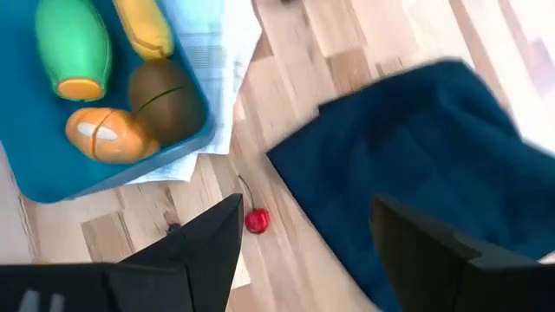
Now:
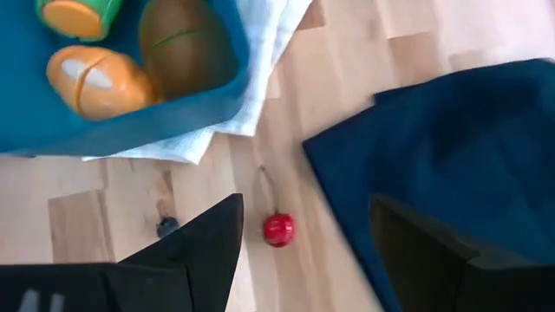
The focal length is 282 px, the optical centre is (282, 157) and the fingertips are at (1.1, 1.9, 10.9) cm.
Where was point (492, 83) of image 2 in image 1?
[406, 86]
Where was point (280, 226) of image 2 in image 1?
[257, 218]
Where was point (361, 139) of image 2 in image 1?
[311, 144]
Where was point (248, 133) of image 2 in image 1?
[224, 152]
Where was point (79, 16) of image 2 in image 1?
[85, 86]
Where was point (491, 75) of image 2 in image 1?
[406, 80]
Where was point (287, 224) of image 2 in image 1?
[263, 215]
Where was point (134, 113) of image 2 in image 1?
[140, 163]
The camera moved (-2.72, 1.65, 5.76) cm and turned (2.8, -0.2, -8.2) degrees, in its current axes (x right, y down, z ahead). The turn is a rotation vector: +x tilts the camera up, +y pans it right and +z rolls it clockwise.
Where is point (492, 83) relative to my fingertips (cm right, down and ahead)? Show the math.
Same point in image 1: (406, 86)
Lens distortion: small
Without the rotation = (406, 86) rotated by (-2.8, 0.2, 8.2) degrees = (414, 119)
Parallax in x = 414 - 492 = -78 px
Pixels from centre = 414 - 282 = 132 px
Depth = (focal length * move right - pixels from centre * move ahead) / parallax = (282 * (-2.72) - 132 * 5.76) / (-78) = (-767.04 - 760.32) / (-78) = -1527.36 / (-78) = 19.6 cm
Right of the camera = (x - centre x) * depth / focal length = (492 - 282) * 19.6 / 282 = 14.6 cm
Down from the camera = (y - centre y) * depth / focal length = (83 - 157) * 19.6 / 282 = -5.1 cm
Offset = (right, down, depth) - fingertips = (14.6, -5.1, 19.6) - (1.1, 1.9, 10.9) = (13.5, -7.0, 8.7) cm
Between the fingers? no
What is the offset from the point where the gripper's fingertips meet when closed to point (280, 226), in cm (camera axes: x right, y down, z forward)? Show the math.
Same point in image 1: (257, 218)
Lens distortion: small
Without the rotation = (257, 218) rotated by (-2.8, 0.2, 8.2) degrees = (248, 228)
Parallax in x = 248 - 280 = -32 px
Pixels from centre = 248 - 282 = -34 px
Depth = (focal length * move right - pixels from centre * move ahead) / parallax = (282 * (-2.72) - (-34) * 5.76) / (-32) = (-767.04 - (-195.84)) / (-32) = -571.2 / (-32) = 17.9 cm
Right of the camera = (x - centre x) * depth / focal length = (280 - 282) * 17.9 / 282 = -0.1 cm
Down from the camera = (y - centre y) * depth / focal length = (226 - 157) * 17.9 / 282 = 4.4 cm
Offset = (right, down, depth) - fingertips = (-0.1, 4.4, 17.9) - (1.1, 1.9, 10.9) = (-1.2, 2.5, 7.0) cm
Between the fingers? no
